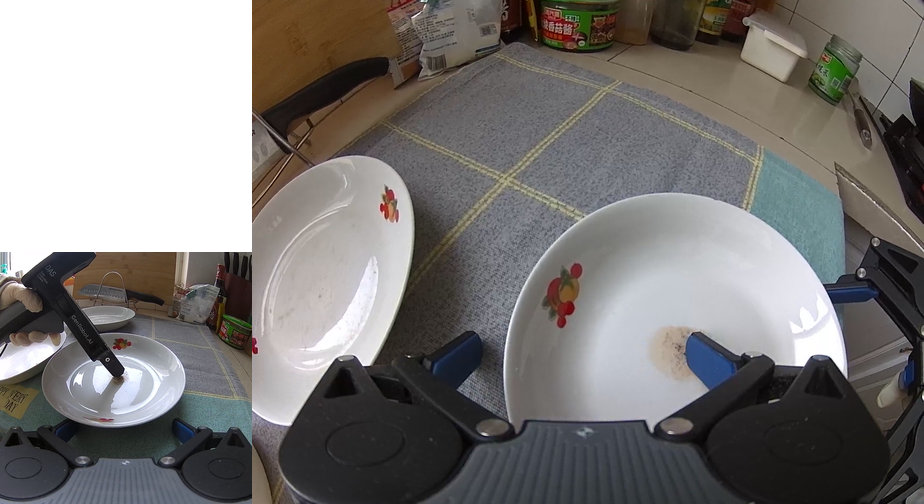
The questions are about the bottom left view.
Is the brown speckled stain at (119, 380) less than 4.3in out from the lens? Return a boolean. Answer: False
From the viewpoint of this shot, is the spot at pixel (14, 364) under 3in away? Return a boolean. Answer: False
dist the brown speckled stain at (119, 380) to the knife rack at (113, 290)? Answer: 14.2in
